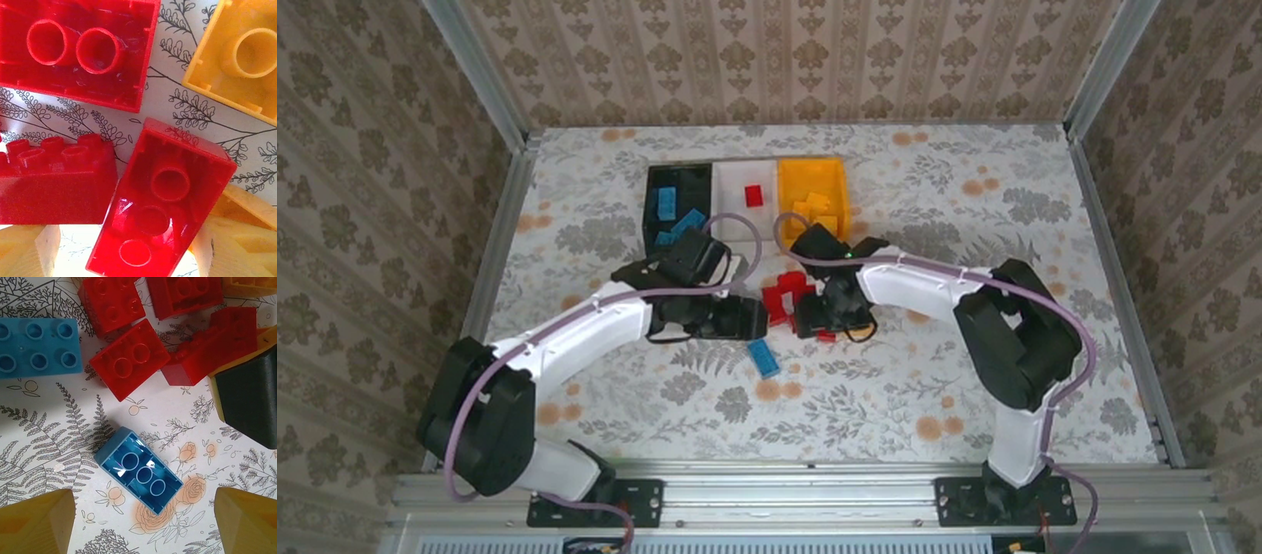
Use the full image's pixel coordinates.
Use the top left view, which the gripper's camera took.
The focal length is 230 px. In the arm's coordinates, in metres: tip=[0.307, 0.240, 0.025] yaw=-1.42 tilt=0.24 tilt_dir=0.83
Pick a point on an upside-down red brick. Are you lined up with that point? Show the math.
Upside-down red brick: at (164, 210)
Where the gripper would land: (125, 224)
Gap right in the image: about 0.015 m
Gap up in the image: about 0.013 m
Image right, in the arm's axes = (cos(yaw), sin(yaw)) = (cos(-1.42), sin(-1.42)) = (0.150, -0.989)
Image up, in the arm's axes = (-sin(yaw), cos(yaw)) = (0.989, 0.150)
Move = gap right * image right + gap up * image up = 0.015 * (0.150, -0.989) + 0.013 * (0.989, 0.150) = (0.015, -0.013) m
New position = tip + move = (0.307, 0.240) + (0.015, -0.013) = (0.322, 0.227) m
Distance to move = sqrt(0.015^2 + (-0.013)^2) = 0.01985 m
Lined up (within 0.02 m)? 0.01985 < 0.02, so yes
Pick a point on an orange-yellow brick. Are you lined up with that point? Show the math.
Orange-yellow brick: at (260, 64)
Where the gripper would land: (125, 224)
Gap right in the image: about 0.042 m
Gap up in the image: about 0.061 m
Image right, in the arm's axes = (cos(yaw), sin(yaw)) = (cos(-1.42), sin(-1.42)) = (0.150, -0.989)
Image up, in the arm's axes = (-sin(yaw), cos(yaw)) = (0.989, 0.150)
Move = gap right * image right + gap up * image up = 0.042 * (0.150, -0.989) + 0.061 * (0.989, 0.150) = (0.067, -0.032) m
New position = tip + move = (0.307, 0.240) + (0.067, -0.032) = (0.374, 0.208) m
Distance to move = sqrt(0.067^2 + (-0.032)^2) = 0.074 m
Lined up (within 0.02 m)? 0.074 >= 0.02, so no
